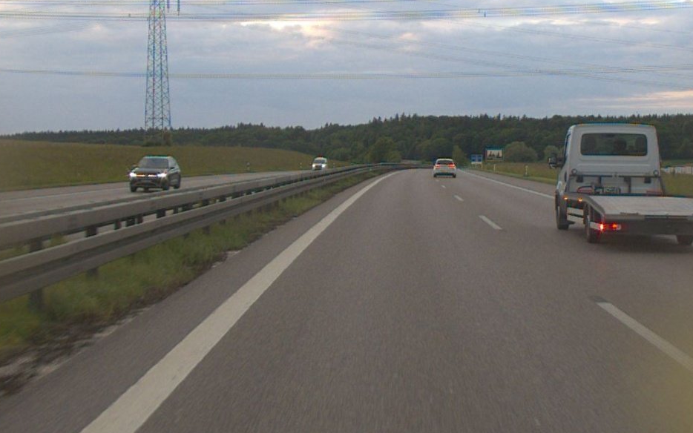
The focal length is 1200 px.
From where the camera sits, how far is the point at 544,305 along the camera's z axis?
41.2 feet

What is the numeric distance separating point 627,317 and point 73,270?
522cm

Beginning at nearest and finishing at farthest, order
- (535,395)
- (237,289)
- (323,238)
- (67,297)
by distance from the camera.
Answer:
(535,395) < (67,297) < (237,289) < (323,238)

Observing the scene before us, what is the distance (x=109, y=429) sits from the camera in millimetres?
6859

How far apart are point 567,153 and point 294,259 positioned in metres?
8.91

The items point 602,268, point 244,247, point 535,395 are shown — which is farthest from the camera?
point 244,247

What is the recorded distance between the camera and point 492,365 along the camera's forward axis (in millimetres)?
8832

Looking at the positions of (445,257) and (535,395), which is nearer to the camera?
(535,395)

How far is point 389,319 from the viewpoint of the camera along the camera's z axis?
11462mm

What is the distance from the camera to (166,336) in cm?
1027

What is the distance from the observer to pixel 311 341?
10.1 meters

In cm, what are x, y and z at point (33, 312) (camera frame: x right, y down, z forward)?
(-282, 82, 1107)

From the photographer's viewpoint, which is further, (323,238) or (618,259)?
(323,238)

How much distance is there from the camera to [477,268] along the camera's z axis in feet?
54.0

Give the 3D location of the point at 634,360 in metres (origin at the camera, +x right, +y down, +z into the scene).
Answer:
(2.20, 1.05, 9.12)

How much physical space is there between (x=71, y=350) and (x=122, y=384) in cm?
149

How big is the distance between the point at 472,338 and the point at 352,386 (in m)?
2.36

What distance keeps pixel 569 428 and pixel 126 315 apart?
18.9ft

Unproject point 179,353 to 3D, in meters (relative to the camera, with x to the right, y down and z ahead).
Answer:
(-1.28, 1.00, 9.40)

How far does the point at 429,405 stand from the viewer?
749 cm

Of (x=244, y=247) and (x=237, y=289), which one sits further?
(x=244, y=247)

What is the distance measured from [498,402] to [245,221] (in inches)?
678

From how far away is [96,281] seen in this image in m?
12.8
